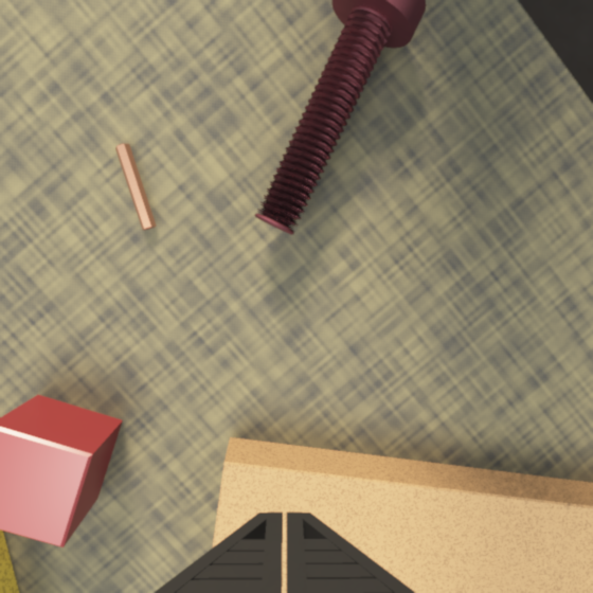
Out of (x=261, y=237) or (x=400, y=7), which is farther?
(x=261, y=237)

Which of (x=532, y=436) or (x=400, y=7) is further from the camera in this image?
(x=532, y=436)

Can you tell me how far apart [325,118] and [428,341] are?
0.387 feet

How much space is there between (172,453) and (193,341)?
58 mm

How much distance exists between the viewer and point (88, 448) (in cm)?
20.2

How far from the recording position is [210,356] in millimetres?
238

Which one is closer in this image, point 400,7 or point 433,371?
point 400,7

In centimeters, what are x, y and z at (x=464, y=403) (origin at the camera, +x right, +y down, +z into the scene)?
(8.5, 5.5, 24.7)

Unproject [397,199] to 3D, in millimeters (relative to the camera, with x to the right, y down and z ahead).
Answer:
(49, -47, 235)

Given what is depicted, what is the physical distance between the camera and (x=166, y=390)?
239mm

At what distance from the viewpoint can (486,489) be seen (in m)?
0.23

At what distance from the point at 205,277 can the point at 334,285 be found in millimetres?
62

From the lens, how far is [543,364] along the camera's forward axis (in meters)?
0.25

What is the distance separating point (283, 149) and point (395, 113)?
0.06m

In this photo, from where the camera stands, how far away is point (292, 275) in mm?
236

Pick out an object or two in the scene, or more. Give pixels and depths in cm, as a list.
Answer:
- bolt [336, 100]: 20.3 cm
- box [421, 516]: 22.0 cm
- block [52, 467]: 19.7 cm

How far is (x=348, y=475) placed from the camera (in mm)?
218

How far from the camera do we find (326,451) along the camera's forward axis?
0.793 feet
